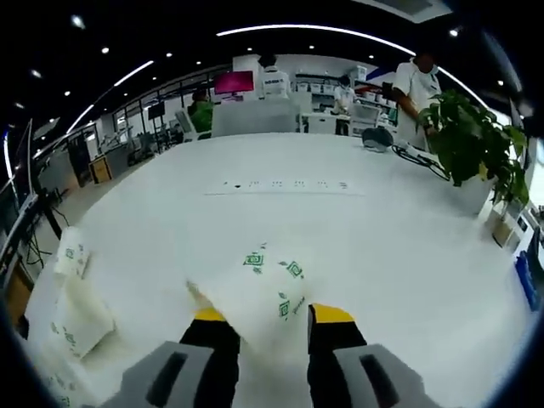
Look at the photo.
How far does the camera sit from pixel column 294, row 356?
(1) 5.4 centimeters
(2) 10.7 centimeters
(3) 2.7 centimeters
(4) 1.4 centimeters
(2) 10.7 centimeters
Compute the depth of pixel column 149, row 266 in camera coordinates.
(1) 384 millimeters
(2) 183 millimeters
(2) 183 millimeters
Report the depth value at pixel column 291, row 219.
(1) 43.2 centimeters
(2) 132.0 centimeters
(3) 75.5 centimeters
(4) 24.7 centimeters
(4) 24.7 centimeters
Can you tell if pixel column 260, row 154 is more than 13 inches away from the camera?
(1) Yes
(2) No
(1) Yes
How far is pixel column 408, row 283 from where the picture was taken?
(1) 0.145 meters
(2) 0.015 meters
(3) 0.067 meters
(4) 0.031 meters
(1) 0.145 meters
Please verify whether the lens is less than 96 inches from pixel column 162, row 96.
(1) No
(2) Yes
(1) No
